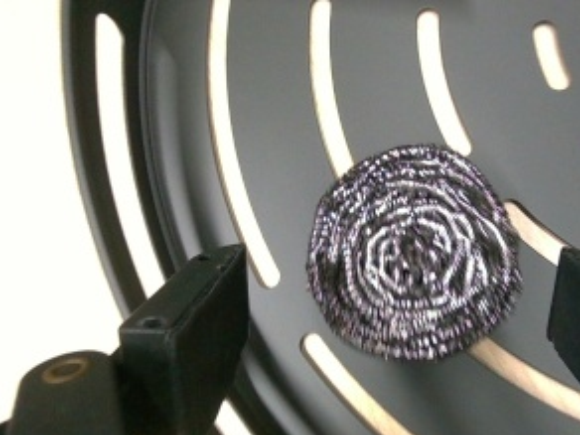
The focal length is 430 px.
The round steel-wool scourer located at (414, 275) is approximately 0.054 m in width.
In this image, the depth of the round steel-wool scourer located at (414, 275) is roughly 0.108 m.
